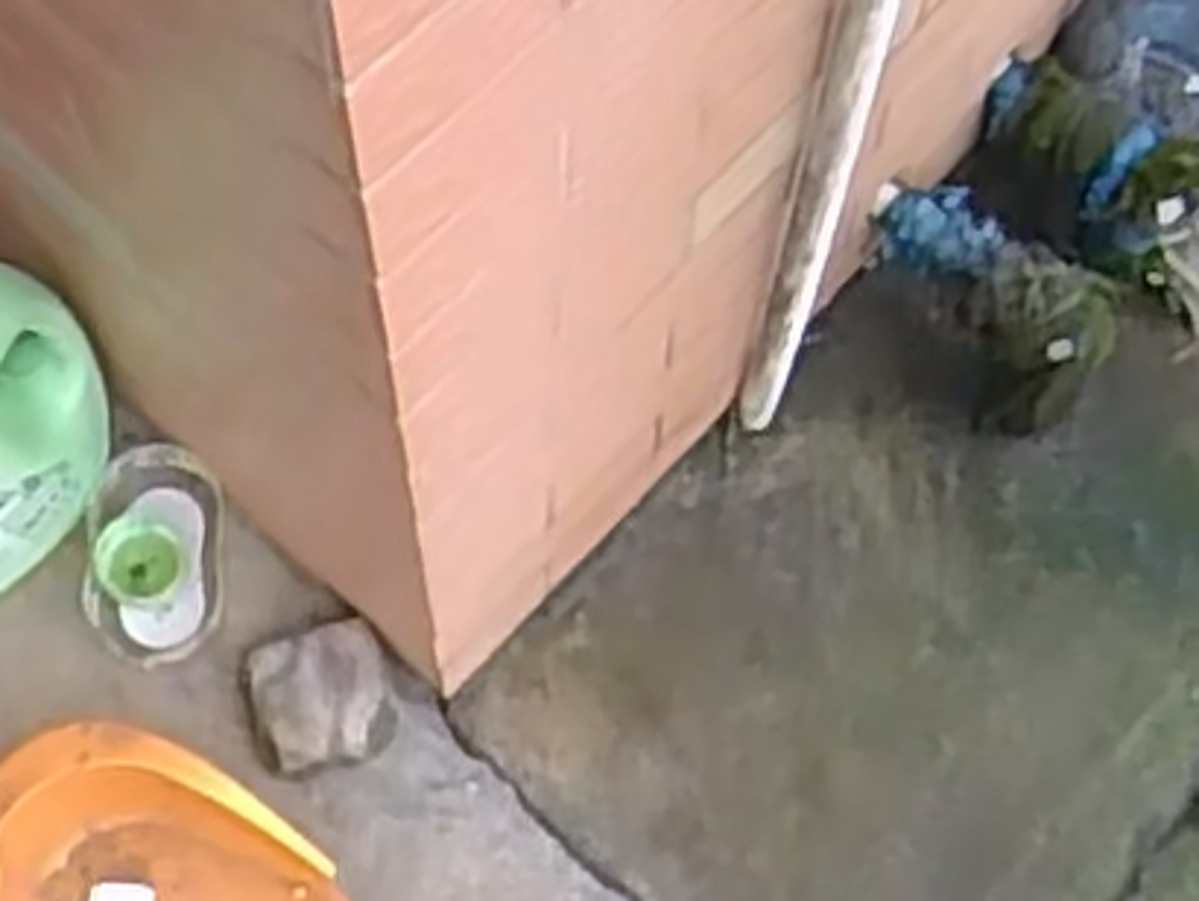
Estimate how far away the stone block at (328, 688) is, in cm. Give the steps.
Endpoints: (247, 714), (392, 681)
Real size ≈ 9.6 cm
Size in pixels = √((392 − 247)² + (714 − 681)²) = 149 px
Focal length ≈ 1810 px
Depth = focal length × real size ÷ size in pixels = 1810 × 9.6 ÷ 149 = 116.6 cm
